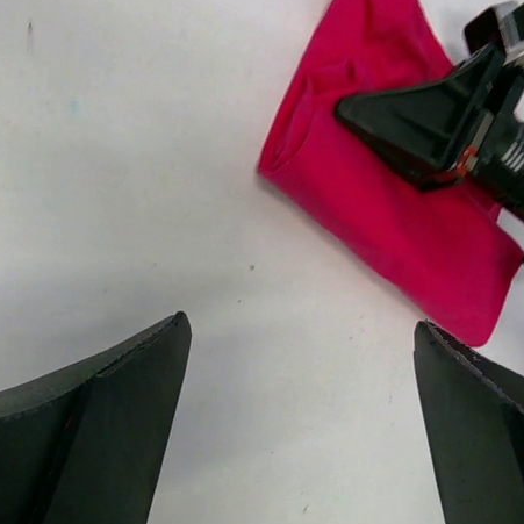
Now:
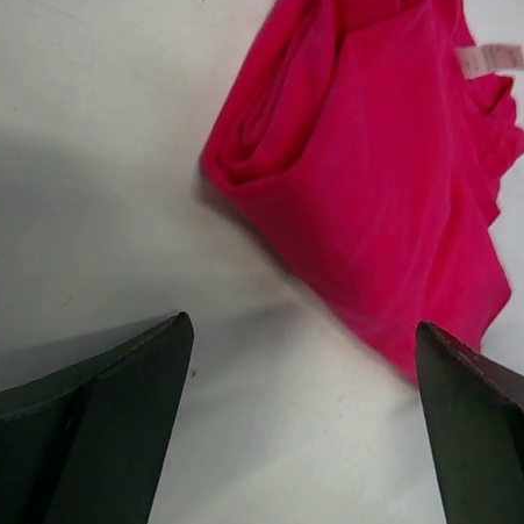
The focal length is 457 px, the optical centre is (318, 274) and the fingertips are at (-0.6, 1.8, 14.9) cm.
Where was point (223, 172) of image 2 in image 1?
[268, 169]
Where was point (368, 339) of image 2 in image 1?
[384, 273]
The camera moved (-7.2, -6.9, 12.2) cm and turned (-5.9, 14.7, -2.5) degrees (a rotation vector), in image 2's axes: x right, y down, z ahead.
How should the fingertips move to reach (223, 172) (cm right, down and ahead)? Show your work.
In image 1: (268, 169)
Lens distortion: small
Corrected for the turn = (268, 169) rotated by (5.9, -14.7, 2.5) degrees = (146, 104)
Shift in x = 146 − 223 = -77 px
Pixels from centre = 146 − 318 = -172 px
Depth = (focal length × move right − pixels from centre × move ahead) ÷ shift = (457 × (-7.2) − (-172) × 12.2) ÷ (-77) = (-3290.4 − (-2098.4)) ÷ (-77) = -1192 ÷ (-77) = 15.5 cm
Right of the camera = (x − centre x) × depth ÷ focal length = (223 − 318) × 15.5 ÷ 457 = -3.2 cm
Down from the camera = (y − centre y) × depth ÷ focal length = (172 − 274) × 15.5 ÷ 457 = -3.5 cm
From the fingertips = (right, down, depth) − fingertips = (-3.2, -3.5, 15.5) − (-0.6, 1.8, 14.9) = (-2.6, -5.3, 0.6) cm
Between the fingers? no
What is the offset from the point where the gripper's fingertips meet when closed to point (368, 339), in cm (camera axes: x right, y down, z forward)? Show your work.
In image 1: (384, 273)
Lens distortion: small
Corrected for the turn = (384, 273) rotated by (5.9, -14.7, 2.5) degrees = (267, 226)
Shift in y = 226 − 339 = -113 px
Pixels from centre = 226 − 274 = -48 px
Depth = (focal length × move down − pixels from centre × move ahead) ÷ shift = (457 × (-6.9) − (-48) × 12.2) ÷ (-113) = (-3153.3 − (-585.6)) ÷ (-113) = -2567.7 ÷ (-113) = 22.7 cm
Right of the camera = (x − centre x) × depth ÷ focal length = (368 − 318) × 22.7 ÷ 457 = 2.5 cm
Down from the camera = (y − centre y) × depth ÷ focal length = (339 − 274) × 22.7 ÷ 457 = 3.2 cm
From the fingertips = (right, down, depth) − fingertips = (2.5, 3.2, 22.7) − (-0.6, 1.8, 14.9) = (3.1, 1.4, 7.8) cm
Between the fingers? no
